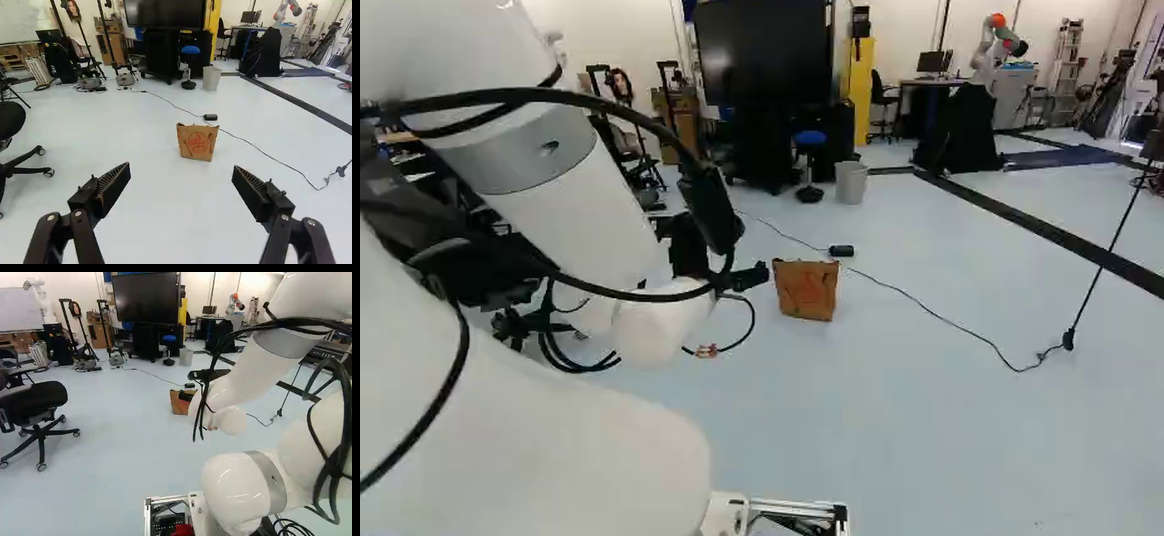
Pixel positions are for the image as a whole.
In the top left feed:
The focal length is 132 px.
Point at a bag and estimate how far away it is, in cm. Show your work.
Position in the image: (198, 142)
Edge pixels: (178, 141), (215, 143)
Apparent size = √((215 - 178)² + (143 - 141)²) = 37 px
True size ≈ 33.2 cm
Depth = focal length × true size / apparent size = 132 × 33.2 / 37 = 118.4 cm
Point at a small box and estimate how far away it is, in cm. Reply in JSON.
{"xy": [210, 116], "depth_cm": 179.4}
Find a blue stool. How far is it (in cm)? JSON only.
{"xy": [190, 50], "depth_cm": 205.6}
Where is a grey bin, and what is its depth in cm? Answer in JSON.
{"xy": [212, 78], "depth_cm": 243.3}
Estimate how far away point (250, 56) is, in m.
3.314
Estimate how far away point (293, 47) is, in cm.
518.7
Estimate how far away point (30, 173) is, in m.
1.003
